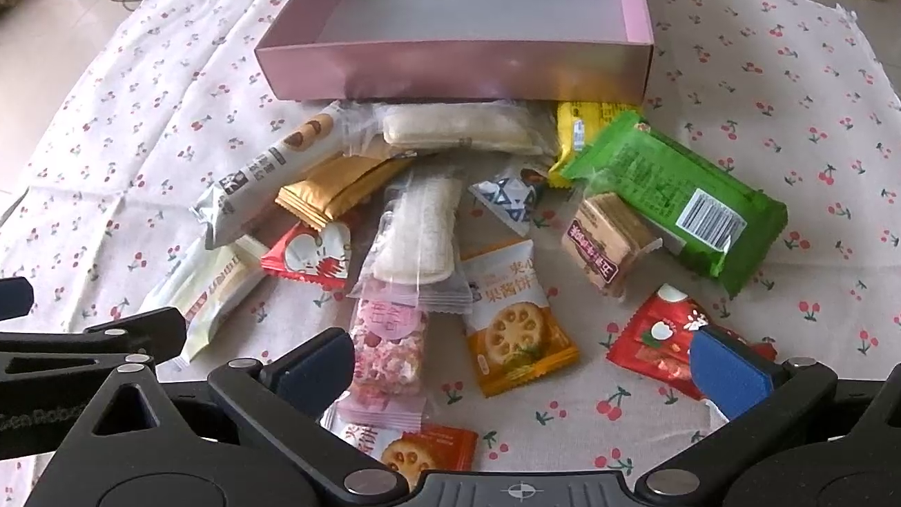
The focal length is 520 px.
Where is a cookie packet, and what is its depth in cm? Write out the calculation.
Location: (516, 340)
Edge pixels: (466, 333), (547, 299)
Span in pixels = sqrt((547 - 466)^2 + (333 - 299)^2) = 88 px
True span: about 4.3 cm
Depth = focal length * true span / span in pixels = 520 * 4.3 / 88 = 25.4 cm
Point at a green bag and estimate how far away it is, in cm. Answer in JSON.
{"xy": [719, 227], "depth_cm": 24.0}
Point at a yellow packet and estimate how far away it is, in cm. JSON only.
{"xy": [581, 121], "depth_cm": 30.7}
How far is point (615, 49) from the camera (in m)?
0.282
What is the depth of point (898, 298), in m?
0.251
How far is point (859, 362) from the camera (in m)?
0.235
